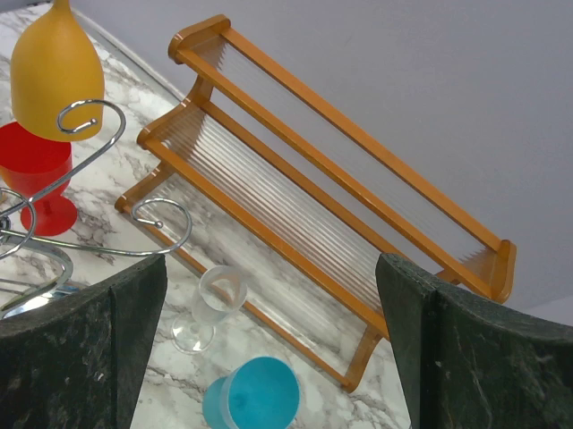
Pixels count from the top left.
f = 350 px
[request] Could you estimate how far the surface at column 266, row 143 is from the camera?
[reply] That's 605 mm.
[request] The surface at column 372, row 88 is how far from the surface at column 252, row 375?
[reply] About 451 mm, straight-line.
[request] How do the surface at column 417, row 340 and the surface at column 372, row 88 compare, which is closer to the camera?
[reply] That would be the surface at column 417, row 340.
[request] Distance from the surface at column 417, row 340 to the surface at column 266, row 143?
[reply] They're about 532 mm apart.
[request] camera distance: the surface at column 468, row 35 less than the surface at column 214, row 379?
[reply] yes
